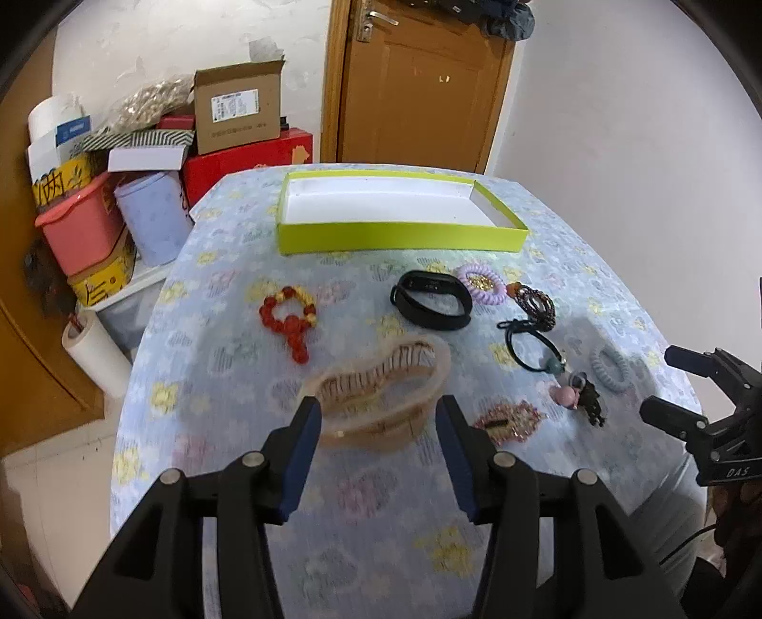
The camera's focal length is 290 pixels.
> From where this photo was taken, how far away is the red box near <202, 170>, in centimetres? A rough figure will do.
59 cm.
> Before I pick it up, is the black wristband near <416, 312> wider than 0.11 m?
Nope.
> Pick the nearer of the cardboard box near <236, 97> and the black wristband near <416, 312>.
The black wristband.
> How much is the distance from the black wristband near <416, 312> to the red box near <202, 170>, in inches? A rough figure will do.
29 in.
